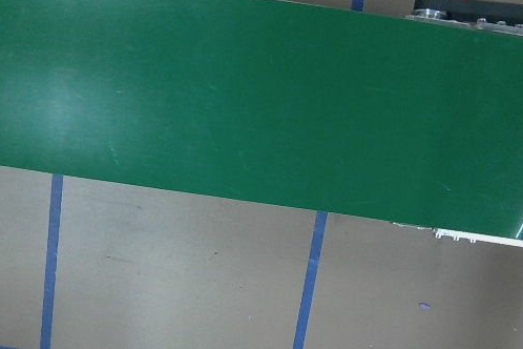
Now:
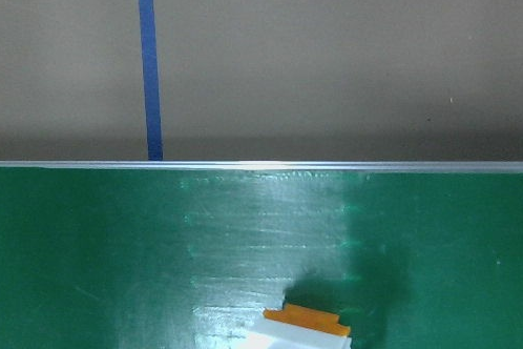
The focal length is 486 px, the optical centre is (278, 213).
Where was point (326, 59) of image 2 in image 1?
out of view
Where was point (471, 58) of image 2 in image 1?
out of view
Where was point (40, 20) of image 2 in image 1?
out of view
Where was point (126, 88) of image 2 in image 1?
out of view
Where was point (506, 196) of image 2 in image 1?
[293, 18]
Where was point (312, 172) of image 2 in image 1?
out of view
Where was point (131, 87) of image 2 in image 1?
out of view
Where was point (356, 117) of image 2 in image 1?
out of view
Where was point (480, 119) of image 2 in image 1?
out of view
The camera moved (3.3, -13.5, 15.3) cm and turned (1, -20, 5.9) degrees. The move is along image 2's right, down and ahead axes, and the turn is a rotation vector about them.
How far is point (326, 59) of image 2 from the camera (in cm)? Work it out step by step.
Same point in image 1: out of view, so can't triangulate
Depth ≈ 25.4 cm
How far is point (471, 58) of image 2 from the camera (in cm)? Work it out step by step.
Same point in image 1: out of view, so can't triangulate
Depth ≈ 23.3 cm
